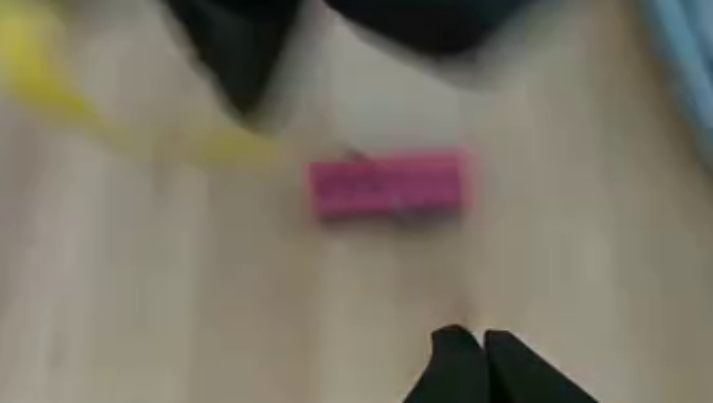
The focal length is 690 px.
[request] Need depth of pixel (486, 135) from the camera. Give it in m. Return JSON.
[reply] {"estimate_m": 0.226}
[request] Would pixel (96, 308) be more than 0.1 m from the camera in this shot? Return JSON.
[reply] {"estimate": true}
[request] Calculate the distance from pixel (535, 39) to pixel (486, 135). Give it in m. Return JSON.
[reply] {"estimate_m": 0.042}
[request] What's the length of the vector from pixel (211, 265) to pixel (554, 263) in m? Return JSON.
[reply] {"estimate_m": 0.107}
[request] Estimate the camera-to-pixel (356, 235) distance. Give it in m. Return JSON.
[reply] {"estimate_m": 0.218}
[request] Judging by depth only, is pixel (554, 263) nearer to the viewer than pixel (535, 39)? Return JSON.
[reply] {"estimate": true}
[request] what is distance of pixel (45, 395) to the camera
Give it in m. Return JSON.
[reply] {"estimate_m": 0.214}
